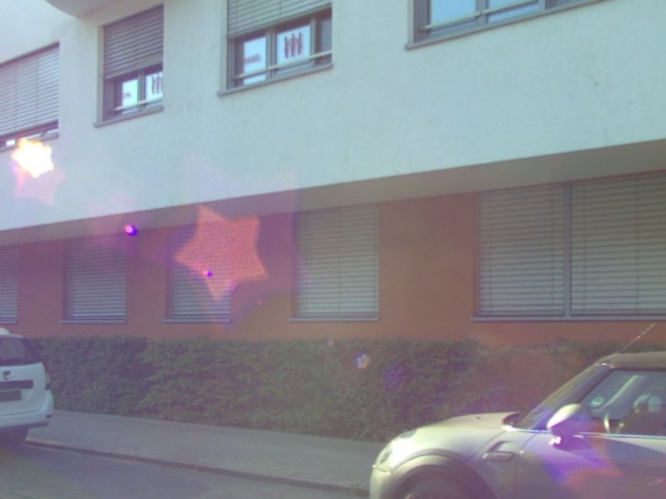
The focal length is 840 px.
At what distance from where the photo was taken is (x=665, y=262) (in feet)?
30.7

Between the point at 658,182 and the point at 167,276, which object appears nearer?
the point at 658,182

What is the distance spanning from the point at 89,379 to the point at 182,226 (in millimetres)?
3436

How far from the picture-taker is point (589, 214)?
986 centimetres

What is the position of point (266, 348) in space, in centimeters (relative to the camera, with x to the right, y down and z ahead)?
(-95, 136, 1176)

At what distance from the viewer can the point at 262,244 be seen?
1276 centimetres

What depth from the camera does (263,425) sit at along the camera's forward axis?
34.6 feet

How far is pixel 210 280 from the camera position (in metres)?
13.6

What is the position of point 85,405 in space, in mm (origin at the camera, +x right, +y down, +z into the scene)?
(-3916, 2393, 12935)

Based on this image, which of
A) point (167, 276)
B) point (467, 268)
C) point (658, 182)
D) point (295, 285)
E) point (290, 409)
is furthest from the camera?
point (167, 276)

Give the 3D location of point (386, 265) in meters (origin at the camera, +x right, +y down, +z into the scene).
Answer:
(0.71, 0.21, 11.35)

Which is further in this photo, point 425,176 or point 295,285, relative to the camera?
point 295,285

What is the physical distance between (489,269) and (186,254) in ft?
18.3

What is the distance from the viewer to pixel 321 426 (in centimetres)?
1051

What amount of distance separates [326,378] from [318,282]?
4.50 ft

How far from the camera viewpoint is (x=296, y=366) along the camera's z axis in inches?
444

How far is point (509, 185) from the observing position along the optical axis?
34.6 ft

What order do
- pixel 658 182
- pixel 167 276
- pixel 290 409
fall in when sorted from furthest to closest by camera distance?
pixel 167 276 → pixel 290 409 → pixel 658 182

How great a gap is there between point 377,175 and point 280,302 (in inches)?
110

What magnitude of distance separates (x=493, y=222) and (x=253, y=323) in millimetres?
4100

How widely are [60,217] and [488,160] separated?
26.5ft

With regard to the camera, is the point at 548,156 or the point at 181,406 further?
the point at 181,406

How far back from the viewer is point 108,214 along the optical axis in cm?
1413
